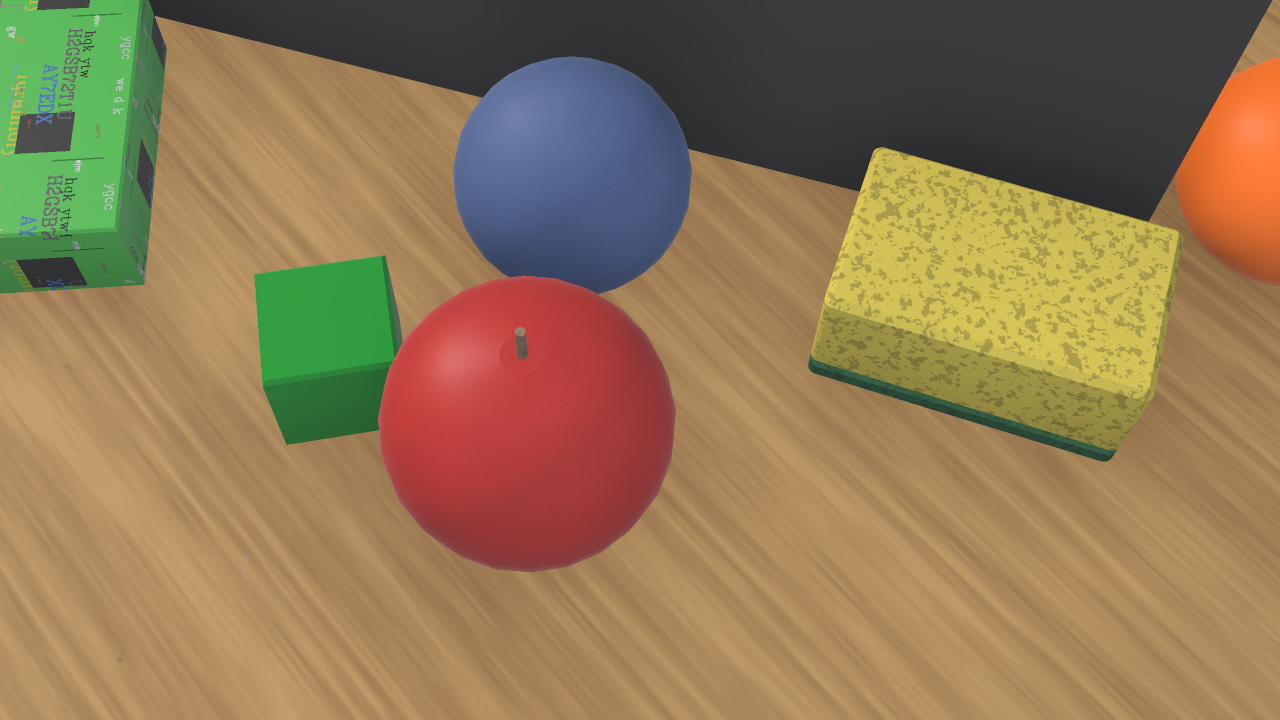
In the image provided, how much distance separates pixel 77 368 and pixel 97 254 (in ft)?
0.108

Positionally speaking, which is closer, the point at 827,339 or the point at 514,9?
the point at 827,339

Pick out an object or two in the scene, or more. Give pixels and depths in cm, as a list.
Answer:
- cube (327,346): 37.7 cm

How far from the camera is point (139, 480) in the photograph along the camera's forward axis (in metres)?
0.395

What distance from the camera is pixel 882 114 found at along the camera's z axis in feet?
1.373

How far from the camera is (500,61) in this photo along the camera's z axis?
448mm

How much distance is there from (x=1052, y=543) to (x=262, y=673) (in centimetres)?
21.1

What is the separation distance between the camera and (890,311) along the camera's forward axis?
38.4 centimetres

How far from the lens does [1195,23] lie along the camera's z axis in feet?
1.176

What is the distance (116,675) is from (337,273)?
117 mm

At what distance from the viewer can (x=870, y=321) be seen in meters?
0.385

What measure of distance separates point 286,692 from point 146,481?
2.89 inches

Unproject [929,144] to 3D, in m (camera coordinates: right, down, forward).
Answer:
(0.084, -0.063, 0.423)

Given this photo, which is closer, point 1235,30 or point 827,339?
point 1235,30

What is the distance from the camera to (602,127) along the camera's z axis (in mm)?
378

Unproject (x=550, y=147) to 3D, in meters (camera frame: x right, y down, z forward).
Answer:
(-0.023, -0.055, 0.376)

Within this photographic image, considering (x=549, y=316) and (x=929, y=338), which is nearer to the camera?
(x=549, y=316)

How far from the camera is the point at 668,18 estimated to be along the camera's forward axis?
41.1cm
